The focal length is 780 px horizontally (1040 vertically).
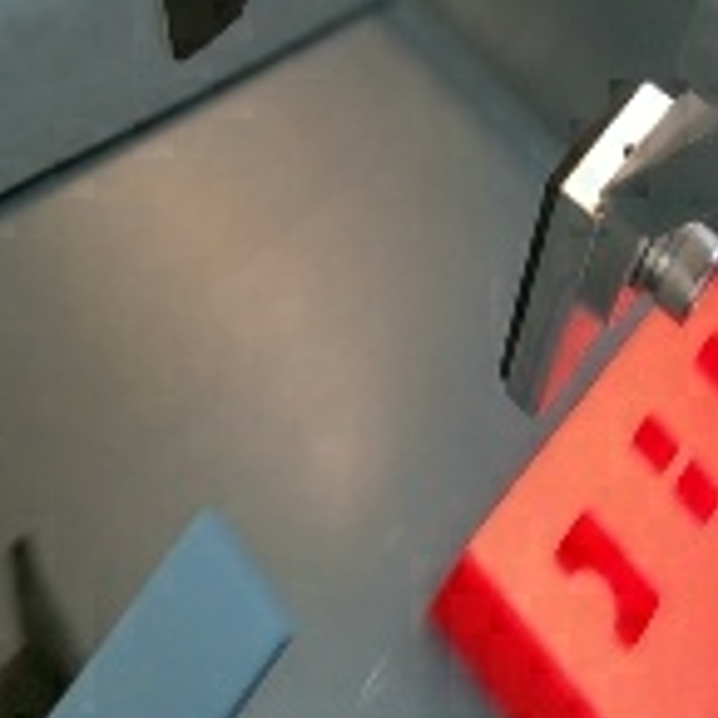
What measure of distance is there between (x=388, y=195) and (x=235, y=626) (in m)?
0.293

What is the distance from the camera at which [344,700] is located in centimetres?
33.2

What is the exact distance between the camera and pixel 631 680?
12.48 inches

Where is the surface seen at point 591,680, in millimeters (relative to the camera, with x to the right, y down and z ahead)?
(91, 95, 312)

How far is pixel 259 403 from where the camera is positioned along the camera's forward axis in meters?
0.388

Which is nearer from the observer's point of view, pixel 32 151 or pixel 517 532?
pixel 517 532

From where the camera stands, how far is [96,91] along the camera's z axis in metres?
0.424

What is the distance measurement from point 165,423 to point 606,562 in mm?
208

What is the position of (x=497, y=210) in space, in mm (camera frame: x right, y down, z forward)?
(89, -73, 504)

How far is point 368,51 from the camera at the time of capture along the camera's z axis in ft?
1.786

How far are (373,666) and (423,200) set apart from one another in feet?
0.758

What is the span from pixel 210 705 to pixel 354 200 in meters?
0.290

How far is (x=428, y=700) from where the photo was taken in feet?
1.125

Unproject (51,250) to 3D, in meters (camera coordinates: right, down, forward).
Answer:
(-0.160, -0.043, 0.392)

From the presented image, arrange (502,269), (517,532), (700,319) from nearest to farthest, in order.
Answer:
(517,532), (700,319), (502,269)

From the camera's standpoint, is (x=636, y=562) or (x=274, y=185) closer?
(x=636, y=562)

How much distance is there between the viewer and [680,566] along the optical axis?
1.148 feet

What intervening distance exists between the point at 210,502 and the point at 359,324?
0.118m

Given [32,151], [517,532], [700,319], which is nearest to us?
[517,532]

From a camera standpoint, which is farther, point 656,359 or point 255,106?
point 255,106

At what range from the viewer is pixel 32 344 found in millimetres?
365

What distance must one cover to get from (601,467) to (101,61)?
312mm

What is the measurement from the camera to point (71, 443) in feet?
1.145
